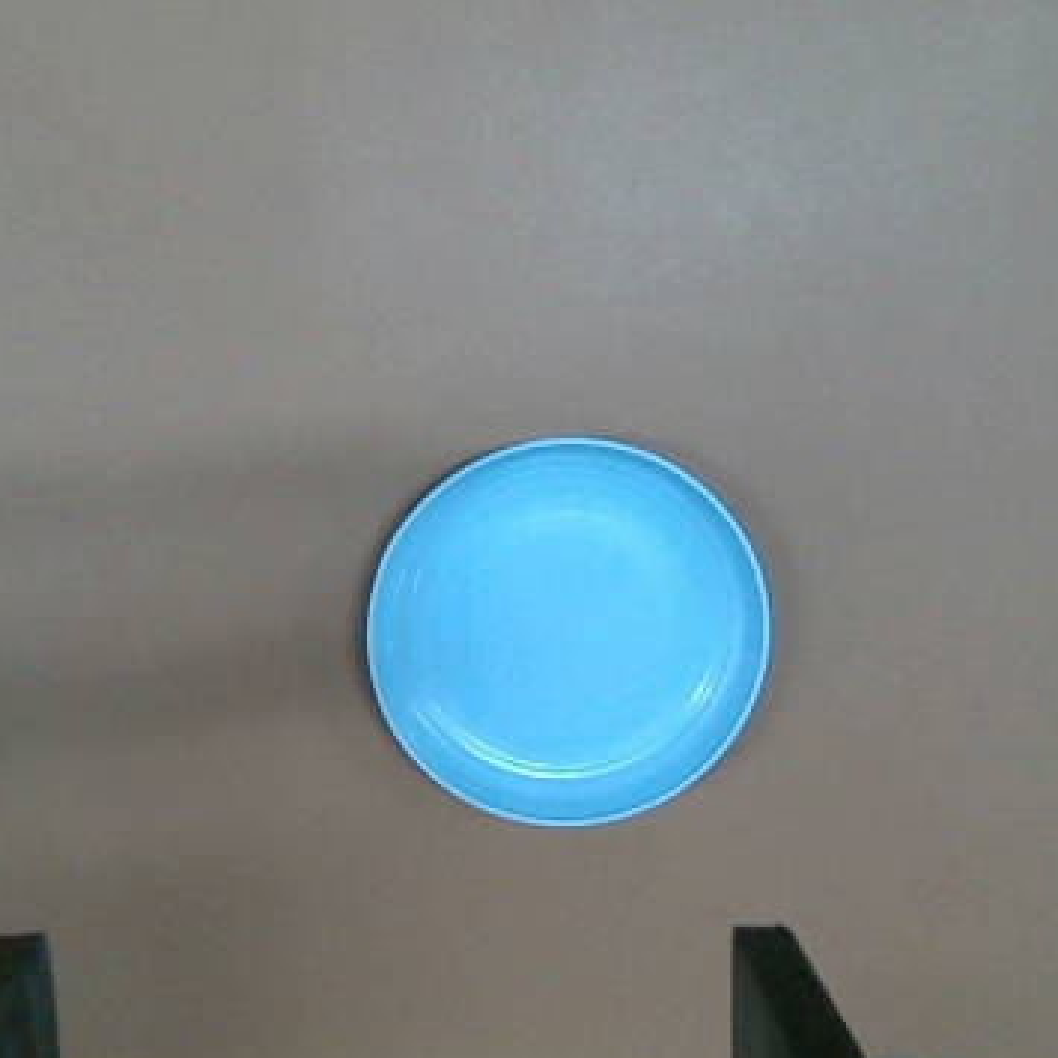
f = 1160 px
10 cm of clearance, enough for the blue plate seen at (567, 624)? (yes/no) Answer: No.
